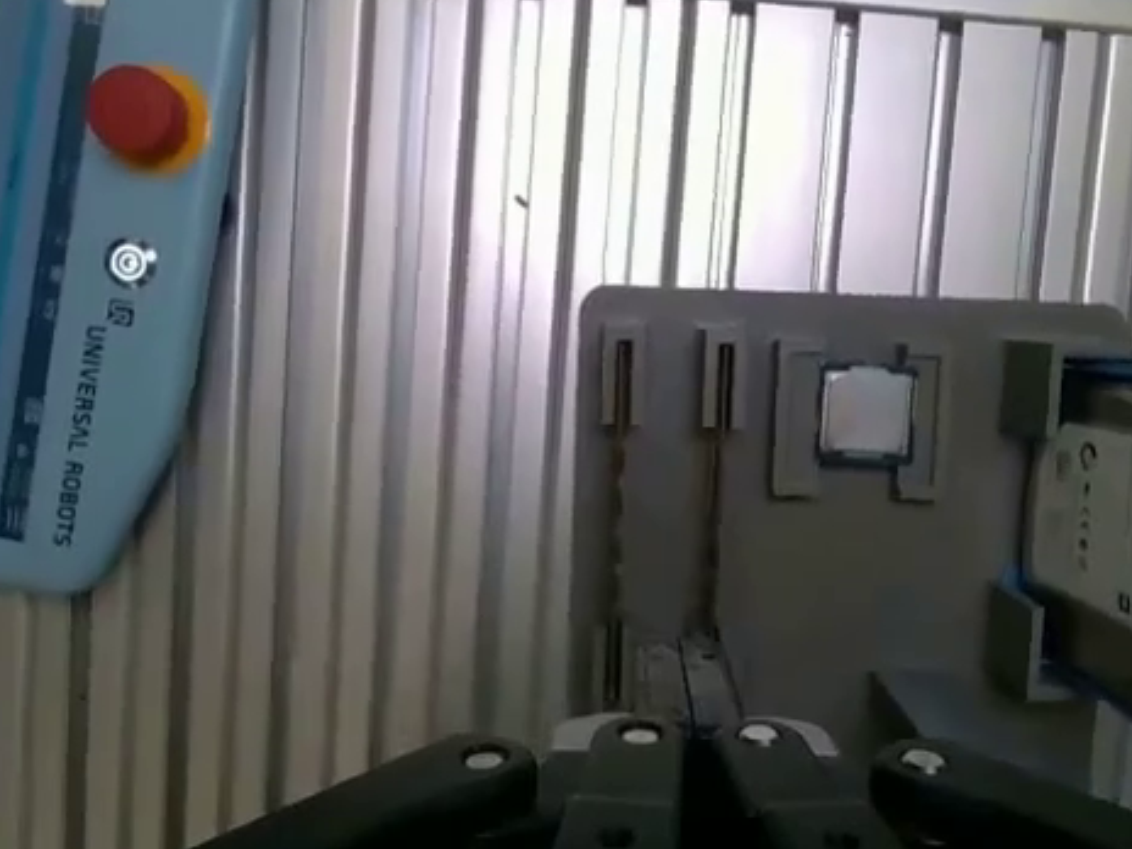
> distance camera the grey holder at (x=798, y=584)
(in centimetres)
Depth: 36.8 cm.
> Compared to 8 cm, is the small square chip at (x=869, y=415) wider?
Nope
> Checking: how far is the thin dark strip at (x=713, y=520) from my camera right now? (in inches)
It's about 14.2 in away.
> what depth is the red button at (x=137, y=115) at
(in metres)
0.308 m from the camera.
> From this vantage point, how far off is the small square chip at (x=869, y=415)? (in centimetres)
Around 35.2 cm.
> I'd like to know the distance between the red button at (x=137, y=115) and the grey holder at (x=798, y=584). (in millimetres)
Straight line: 283 mm.
